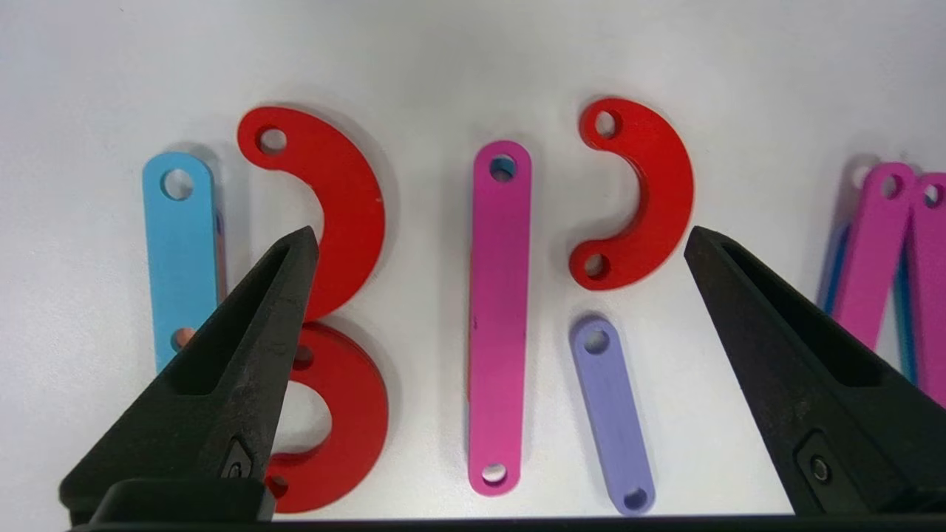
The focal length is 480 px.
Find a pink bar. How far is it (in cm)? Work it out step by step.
Location: (500, 198)
Opposite edges: (491, 494), (503, 140)
Apparent span = √((503 - 491)² + (494 - 140)²) = 354 px
Physical span ≈ 13.1 cm
Distance = focal length × physical span / apparent span = 480 × 13.1 / 354 = 17.8 cm
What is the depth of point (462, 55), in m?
0.162
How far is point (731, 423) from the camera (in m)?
0.201
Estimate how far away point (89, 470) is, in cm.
6.2
